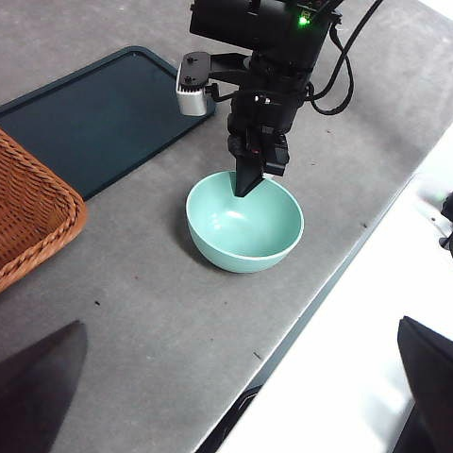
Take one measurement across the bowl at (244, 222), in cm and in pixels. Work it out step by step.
Real size ≈ 11.7 cm
Opposite edges: (186, 213), (301, 235)
Size in the image = √((301 − 186)² + (235 − 213)²) = 117 px
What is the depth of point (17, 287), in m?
0.395
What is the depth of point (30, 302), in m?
0.389
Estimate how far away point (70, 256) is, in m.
0.423
